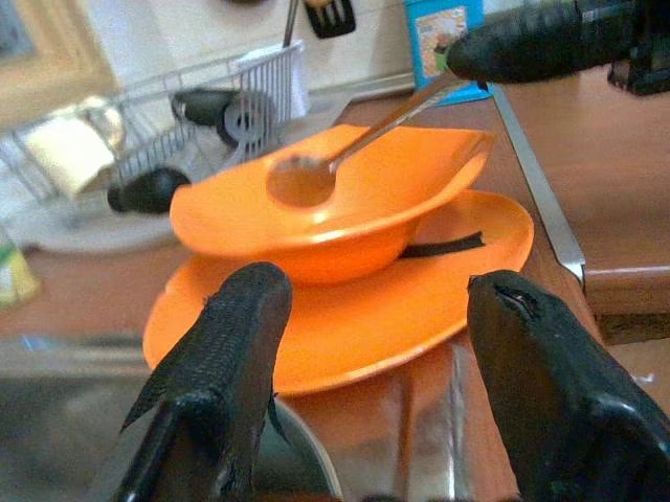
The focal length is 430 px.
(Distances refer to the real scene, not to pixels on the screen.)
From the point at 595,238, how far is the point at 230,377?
0.262 metres

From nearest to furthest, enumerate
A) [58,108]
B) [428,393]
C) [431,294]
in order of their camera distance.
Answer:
1. [428,393]
2. [431,294]
3. [58,108]

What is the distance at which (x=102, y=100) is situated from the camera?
444 millimetres

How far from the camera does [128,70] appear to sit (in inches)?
26.73

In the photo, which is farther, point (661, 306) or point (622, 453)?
point (661, 306)

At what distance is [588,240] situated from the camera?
0.256 meters

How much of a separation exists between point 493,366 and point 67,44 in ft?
2.438

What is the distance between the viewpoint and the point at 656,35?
16.4 cm

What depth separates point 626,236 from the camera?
252mm

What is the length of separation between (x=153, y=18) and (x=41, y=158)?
427 millimetres

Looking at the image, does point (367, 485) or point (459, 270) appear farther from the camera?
point (459, 270)

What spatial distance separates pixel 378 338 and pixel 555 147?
0.945 feet

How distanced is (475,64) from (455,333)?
12.6cm

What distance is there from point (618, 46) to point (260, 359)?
191mm

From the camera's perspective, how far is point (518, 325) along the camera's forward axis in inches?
2.93

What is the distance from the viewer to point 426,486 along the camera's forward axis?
0.491 feet

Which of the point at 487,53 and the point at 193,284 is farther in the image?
the point at 193,284

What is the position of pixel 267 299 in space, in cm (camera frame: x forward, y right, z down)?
(8.3, -1.4, 0.9)

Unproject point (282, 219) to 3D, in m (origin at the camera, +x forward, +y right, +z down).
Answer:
(0.311, -0.040, -0.026)

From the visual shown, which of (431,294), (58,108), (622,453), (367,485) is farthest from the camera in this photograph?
(58,108)

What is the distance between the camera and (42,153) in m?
0.429

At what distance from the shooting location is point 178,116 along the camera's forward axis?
22.85 inches

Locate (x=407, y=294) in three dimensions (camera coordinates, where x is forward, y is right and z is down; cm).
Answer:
(22.9, 3.9, 2.2)
